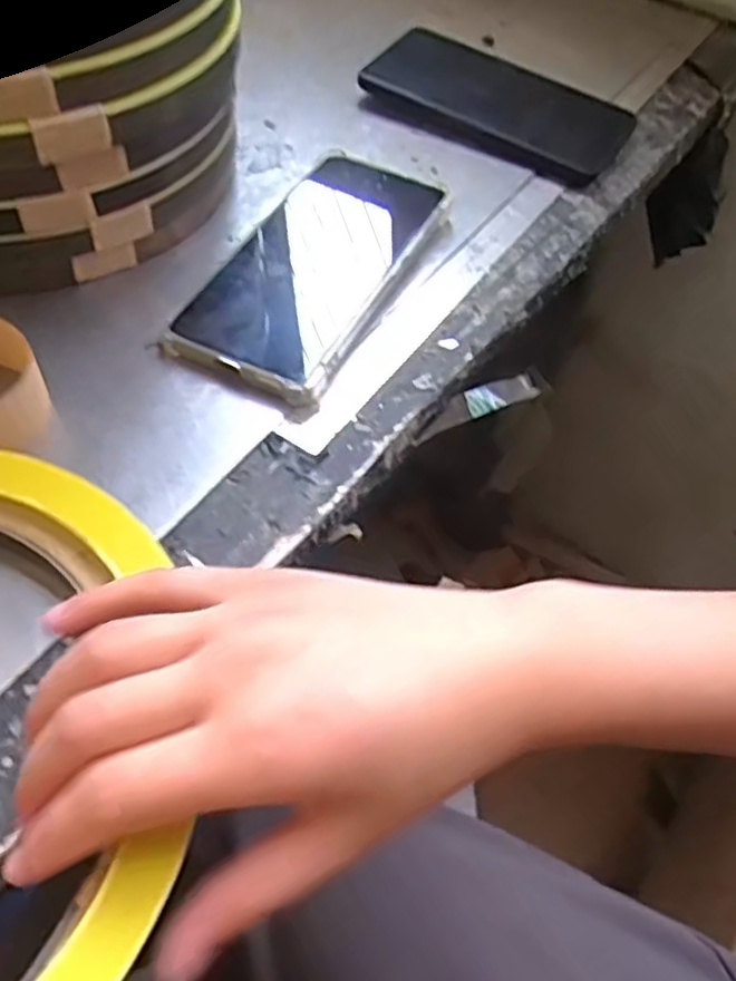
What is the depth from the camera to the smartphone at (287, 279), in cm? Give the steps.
Edges: (388, 169), (231, 372)
Physical size across the line of sight ~ 12.9 cm
Size in pixels = sqrt((388 - 231)**2 + (372 - 169)**2) = 257 px
Focal length ~ 780 px
Depth = focal length * physical size / size in pixels = 780 * 12.9 / 257 = 39.2 cm
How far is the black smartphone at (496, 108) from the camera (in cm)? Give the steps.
Edges: (377, 56), (617, 156)
Physical size across the line of sight ~ 16.5 cm
Size in pixels = sqrt((617 - 377)**2 + (156 - 56)**2) = 260 px
Depth = focal length * physical size / size in pixels = 780 * 16.5 / 260 = 49.5 cm
